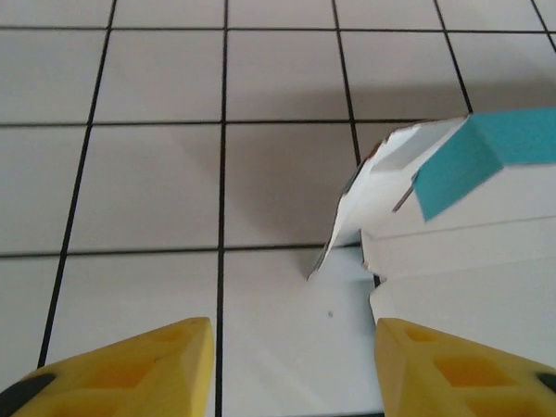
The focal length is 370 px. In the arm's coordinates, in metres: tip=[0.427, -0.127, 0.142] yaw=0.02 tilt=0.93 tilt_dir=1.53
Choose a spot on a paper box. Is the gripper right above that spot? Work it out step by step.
Paper box: pixel (494, 279)
Going straight down, the gripper lands at: (272, 362)
Error right in the image: about 0.145 m
Error up in the image: about 0.051 m
Image right, in the arm's axes = (cos(yaw), sin(yaw)) = (cos(0.02), sin(0.02)) = (1.000, 0.020)
Image up, in the arm's axes = (-sin(yaw), cos(yaw)) = (-0.020, 1.000)
Move = error right * image right + error up * image up = 0.145 * (1.000, 0.020) + 0.051 * (-0.020, 1.000) = (0.144, 0.054) m
New position = tip + move = (0.427, -0.127) + (0.144, 0.054) = (0.571, -0.073) m
Length of the move = sqrt(0.144^2 + 0.054^2) = 0.154 m
Lined up (within 0.02 m)? 0.154 >= 0.02, so no
